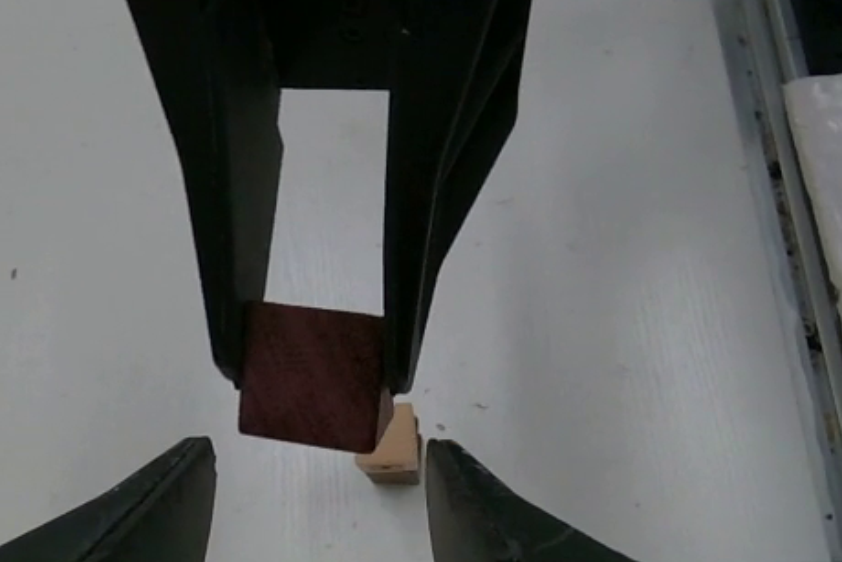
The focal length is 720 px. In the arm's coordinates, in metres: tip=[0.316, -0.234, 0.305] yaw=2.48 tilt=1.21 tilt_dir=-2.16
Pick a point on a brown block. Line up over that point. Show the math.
Brown block: at (313, 390)
Going straight down, the gripper lands at: (314, 456)
Error right in the image ≈ 0.002 m
Error up in the image ≈ 0.013 m
Image right, in the arm's axes = (cos(yaw), sin(yaw)) = (cos(2.48), sin(2.48)) = (-0.789, 0.614)
Image up, in the arm's axes = (-sin(yaw), cos(yaw)) = (-0.614, -0.789)
Move = error right × image right + error up × image up = 0.002 × (-0.789, 0.614) + 0.013 × (-0.614, -0.789) = (-0.010, -0.009) m
Target = tip + move = (0.316, -0.234) + (-0.010, -0.009) = (0.306, -0.243) m
Distance to move = √((-0.010)² + (-0.009)²) = 0.013 m
Lined up before the move (within 0.02 m)? 0.013 < 0.02, so yes
